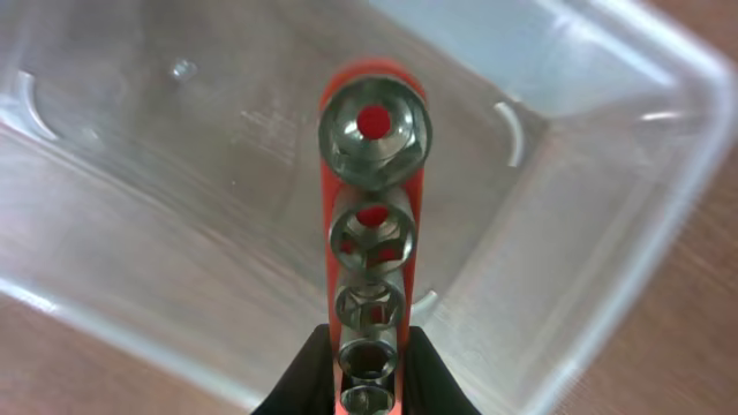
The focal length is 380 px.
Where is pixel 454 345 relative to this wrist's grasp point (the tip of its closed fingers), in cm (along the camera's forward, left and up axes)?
(14.8, -5.8, -5.6)

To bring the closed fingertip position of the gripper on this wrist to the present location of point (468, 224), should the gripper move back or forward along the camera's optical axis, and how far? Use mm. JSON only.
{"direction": "forward", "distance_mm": 136}

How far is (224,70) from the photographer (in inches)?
8.40

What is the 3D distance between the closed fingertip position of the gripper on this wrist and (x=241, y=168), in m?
0.158

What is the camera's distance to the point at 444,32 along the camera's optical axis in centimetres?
21.3

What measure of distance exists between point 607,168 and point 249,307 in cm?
23.8

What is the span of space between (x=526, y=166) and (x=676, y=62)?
106 millimetres

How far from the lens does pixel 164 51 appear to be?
21.1cm

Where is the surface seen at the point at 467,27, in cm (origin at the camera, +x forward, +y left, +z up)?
(21.3, -5.8, 10.3)

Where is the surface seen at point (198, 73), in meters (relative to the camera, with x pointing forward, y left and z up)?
(0.213, 0.096, 0.076)

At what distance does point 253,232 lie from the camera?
0.228 m

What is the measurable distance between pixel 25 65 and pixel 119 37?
0.055m

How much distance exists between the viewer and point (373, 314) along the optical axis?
0.077m

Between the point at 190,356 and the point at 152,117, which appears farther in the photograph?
the point at 190,356

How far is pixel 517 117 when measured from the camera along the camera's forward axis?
0.728 ft

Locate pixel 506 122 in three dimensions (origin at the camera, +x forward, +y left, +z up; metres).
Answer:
(0.222, -0.084, 0.050)

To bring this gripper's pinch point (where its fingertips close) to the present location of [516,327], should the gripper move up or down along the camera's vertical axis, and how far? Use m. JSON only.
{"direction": "down", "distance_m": 0.044}

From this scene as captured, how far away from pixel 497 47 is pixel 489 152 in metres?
0.060

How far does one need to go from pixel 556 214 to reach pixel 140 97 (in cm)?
25.8

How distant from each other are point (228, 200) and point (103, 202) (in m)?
0.076

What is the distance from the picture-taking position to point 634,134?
0.738ft

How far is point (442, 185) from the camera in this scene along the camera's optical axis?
22.7 cm

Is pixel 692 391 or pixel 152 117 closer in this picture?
pixel 152 117

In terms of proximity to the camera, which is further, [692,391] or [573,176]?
[692,391]

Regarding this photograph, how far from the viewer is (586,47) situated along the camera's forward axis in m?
0.217
